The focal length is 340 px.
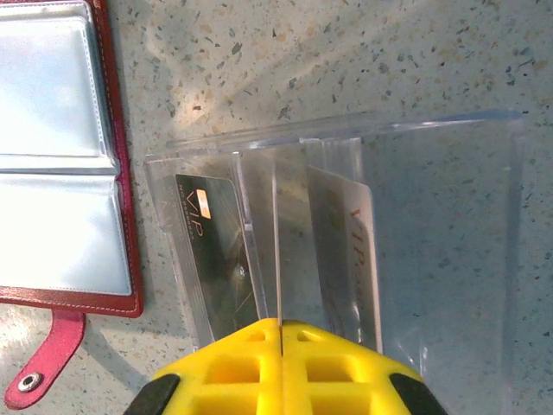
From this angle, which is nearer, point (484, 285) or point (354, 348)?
point (354, 348)

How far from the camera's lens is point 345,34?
0.126m

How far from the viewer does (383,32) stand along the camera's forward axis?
0.124 meters

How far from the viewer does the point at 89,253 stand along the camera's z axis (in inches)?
6.58

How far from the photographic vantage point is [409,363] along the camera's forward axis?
0.161 m

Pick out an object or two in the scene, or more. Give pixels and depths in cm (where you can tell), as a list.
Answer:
- cards [212,251]: 15.5 cm
- clear stand [449,216]

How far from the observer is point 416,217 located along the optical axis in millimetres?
141

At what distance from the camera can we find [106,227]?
16.1 cm

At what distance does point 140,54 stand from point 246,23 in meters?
0.048

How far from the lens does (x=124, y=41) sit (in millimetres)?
143

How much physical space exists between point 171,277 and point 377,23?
5.75 inches

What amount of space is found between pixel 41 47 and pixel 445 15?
158 millimetres

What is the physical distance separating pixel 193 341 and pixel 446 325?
0.126 metres

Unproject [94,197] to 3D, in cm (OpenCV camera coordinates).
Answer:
(-8.6, -0.6, 15.7)

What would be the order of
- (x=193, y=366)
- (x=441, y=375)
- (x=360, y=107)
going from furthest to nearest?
1. (x=441, y=375)
2. (x=360, y=107)
3. (x=193, y=366)

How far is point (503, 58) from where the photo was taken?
119mm

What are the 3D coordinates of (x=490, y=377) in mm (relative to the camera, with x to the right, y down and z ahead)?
(99, 77, 155)

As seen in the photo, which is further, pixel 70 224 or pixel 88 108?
pixel 70 224
